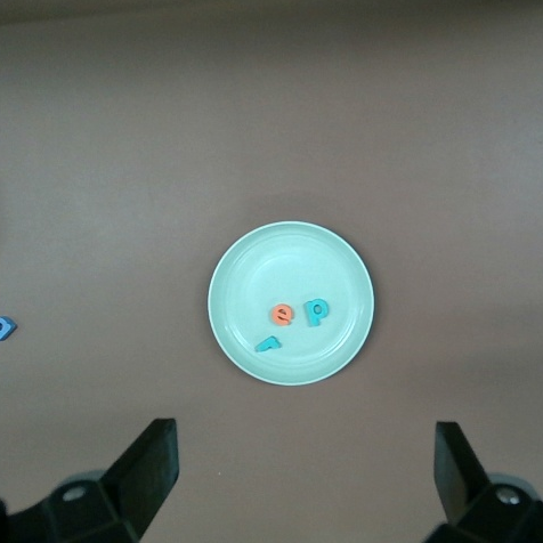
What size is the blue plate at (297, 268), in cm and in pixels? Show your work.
Real size ≈ 19.9 cm
Edge pixels: (232, 244), (349, 361)
Apparent size = √((349 - 232)² + (361 - 244)²) = 165 px
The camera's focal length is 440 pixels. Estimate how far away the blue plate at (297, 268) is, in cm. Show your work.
Depth = focal length × real size / apparent size = 440 × 19.9 / 165 = 53.1 cm
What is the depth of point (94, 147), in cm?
53.8
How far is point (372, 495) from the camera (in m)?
0.58
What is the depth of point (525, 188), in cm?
55.5
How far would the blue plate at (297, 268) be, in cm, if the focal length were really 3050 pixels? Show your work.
Depth = focal length × real size / apparent size = 3050 × 19.9 / 165 = 367.8 cm
